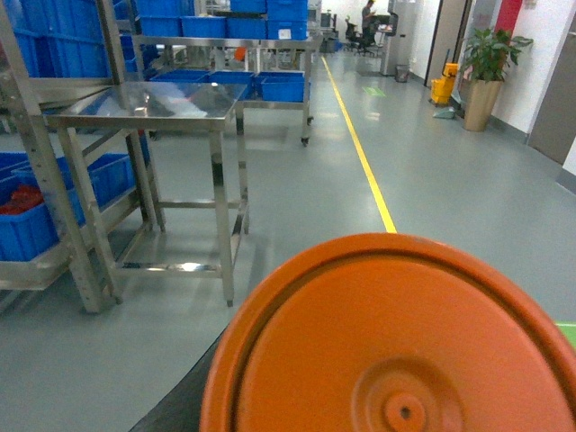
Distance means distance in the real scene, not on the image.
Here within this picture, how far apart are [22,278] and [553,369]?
1.417 metres

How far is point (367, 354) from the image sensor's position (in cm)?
8.4

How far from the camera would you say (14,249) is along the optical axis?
1125mm

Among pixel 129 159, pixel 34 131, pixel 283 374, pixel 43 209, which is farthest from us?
pixel 129 159

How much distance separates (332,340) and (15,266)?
1.366 m

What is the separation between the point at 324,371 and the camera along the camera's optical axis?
8.4 centimetres

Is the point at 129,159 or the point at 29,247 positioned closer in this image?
the point at 29,247

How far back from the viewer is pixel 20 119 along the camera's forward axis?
39.52 inches

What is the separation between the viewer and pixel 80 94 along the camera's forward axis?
126.6cm

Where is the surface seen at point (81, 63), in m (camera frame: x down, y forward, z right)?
(-0.629, 1.398, -0.832)

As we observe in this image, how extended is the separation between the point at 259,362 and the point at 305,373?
11mm

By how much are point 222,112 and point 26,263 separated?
777 mm

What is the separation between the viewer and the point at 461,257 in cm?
8.1

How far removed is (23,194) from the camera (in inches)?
56.66

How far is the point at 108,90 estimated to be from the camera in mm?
1418

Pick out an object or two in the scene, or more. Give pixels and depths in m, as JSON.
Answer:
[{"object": "orange cap", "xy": [396, 342], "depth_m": 0.084}]

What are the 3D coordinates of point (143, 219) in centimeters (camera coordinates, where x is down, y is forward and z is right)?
(-2.8, 192.0, -80.6)

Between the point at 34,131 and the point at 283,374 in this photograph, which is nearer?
the point at 283,374
